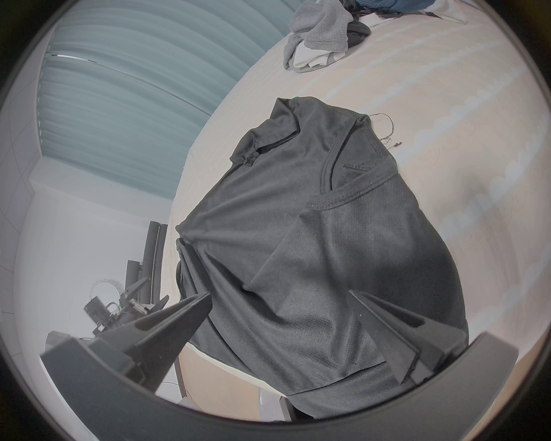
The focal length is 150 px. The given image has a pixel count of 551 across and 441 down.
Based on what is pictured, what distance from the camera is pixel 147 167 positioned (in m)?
1.540

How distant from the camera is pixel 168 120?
112.2cm

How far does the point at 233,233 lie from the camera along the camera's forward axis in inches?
9.58

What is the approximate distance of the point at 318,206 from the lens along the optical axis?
0.485ft

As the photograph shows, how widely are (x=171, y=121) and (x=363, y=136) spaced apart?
1785 millimetres

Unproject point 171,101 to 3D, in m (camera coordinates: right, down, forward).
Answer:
(-0.974, -1.114, 0.974)

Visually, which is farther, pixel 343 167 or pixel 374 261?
pixel 343 167

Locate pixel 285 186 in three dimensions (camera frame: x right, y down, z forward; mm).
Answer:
(13, -43, 188)

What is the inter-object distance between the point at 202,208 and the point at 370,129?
1.310ft

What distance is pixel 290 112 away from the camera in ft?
0.682

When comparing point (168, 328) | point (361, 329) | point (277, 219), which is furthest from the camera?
point (277, 219)

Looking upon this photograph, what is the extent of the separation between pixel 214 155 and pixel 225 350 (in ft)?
1.786

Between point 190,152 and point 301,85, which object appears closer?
point 301,85

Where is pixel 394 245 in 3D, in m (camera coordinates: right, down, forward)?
(0.090, 0.019, 0.094)

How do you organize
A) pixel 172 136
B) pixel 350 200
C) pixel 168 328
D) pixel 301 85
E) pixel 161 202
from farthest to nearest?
pixel 161 202 → pixel 172 136 → pixel 301 85 → pixel 350 200 → pixel 168 328

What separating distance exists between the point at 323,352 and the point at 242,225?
195 millimetres

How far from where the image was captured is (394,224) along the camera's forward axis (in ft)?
0.317

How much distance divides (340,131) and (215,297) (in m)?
0.311

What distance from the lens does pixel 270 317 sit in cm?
15.2

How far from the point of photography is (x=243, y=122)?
1.253 ft

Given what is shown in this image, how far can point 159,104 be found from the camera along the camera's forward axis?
0.950 m

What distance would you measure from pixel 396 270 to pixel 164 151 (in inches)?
83.48

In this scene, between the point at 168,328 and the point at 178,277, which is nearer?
the point at 168,328
